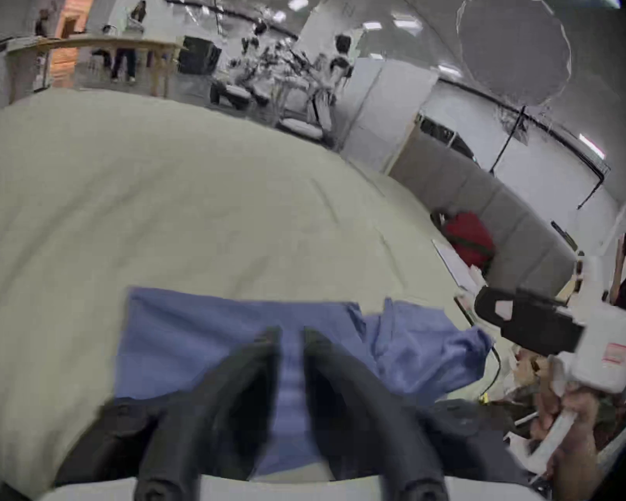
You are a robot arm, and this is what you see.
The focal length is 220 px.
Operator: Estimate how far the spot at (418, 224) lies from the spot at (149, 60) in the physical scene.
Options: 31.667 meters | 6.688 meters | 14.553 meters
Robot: 6.688 meters
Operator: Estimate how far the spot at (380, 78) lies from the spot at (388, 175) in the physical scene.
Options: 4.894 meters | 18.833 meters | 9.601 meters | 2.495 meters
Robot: 2.495 meters
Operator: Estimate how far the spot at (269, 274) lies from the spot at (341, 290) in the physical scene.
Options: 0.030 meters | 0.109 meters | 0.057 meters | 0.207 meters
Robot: 0.109 meters
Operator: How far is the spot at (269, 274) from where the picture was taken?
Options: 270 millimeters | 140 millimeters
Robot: 270 millimeters
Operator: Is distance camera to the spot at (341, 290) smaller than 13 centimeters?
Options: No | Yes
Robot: No
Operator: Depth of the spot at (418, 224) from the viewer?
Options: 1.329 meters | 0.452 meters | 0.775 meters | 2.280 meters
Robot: 0.775 meters
